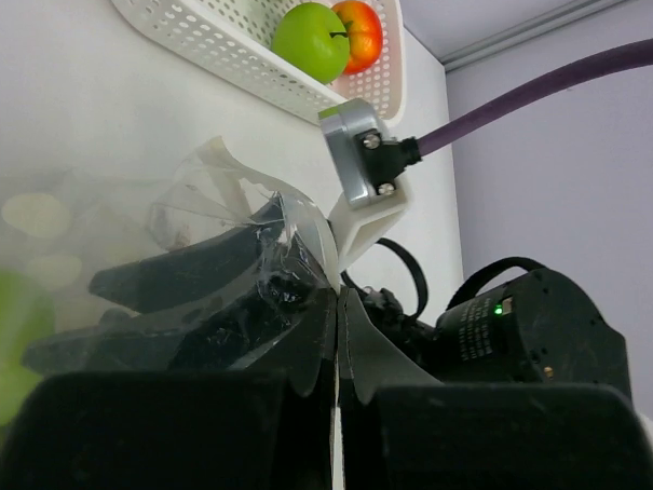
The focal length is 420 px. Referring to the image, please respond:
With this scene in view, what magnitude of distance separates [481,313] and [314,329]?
9.4 centimetres

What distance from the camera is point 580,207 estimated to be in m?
0.712

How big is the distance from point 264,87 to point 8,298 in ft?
0.879

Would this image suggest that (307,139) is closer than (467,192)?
Yes

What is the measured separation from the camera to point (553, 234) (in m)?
0.736

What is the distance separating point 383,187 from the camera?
16.9 cm

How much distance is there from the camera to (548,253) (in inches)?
29.02

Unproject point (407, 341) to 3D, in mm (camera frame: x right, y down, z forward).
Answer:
(39, 46, 200)

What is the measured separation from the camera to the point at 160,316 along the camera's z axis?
175 millimetres

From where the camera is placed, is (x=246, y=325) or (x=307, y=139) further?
(x=307, y=139)

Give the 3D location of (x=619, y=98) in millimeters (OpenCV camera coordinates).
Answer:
(490, -245, 689)

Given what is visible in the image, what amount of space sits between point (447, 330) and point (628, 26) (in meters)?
0.791

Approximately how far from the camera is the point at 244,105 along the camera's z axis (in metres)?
0.417

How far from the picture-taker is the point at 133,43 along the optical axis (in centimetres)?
33.6

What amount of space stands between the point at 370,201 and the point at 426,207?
0.561m

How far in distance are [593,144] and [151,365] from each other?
78.4 cm

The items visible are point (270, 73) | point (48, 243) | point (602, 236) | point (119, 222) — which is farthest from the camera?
point (602, 236)

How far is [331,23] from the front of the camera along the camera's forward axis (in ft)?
1.402

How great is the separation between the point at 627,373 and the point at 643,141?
0.671 meters

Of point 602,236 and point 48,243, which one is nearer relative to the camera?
point 48,243

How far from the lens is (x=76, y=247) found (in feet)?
0.908

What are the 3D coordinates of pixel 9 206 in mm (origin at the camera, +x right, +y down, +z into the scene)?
(-193, -23, 257)

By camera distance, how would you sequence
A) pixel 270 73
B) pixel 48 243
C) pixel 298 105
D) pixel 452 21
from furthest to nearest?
pixel 452 21 > pixel 298 105 > pixel 270 73 > pixel 48 243
